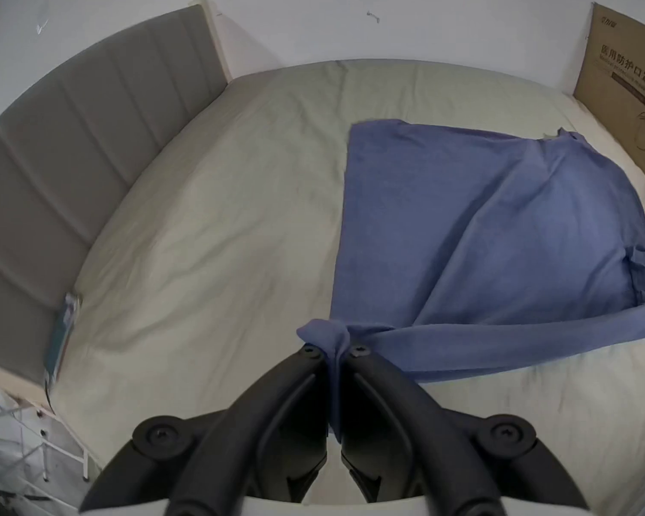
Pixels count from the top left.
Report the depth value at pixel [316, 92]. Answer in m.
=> About 0.513 m
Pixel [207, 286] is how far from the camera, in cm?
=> About 26.9 cm
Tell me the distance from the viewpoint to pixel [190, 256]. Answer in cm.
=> About 29.7 cm
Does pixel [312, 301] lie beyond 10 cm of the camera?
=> Yes
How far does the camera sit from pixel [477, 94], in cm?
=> About 44.7 cm
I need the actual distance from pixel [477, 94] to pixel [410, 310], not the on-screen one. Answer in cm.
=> About 61.4 cm
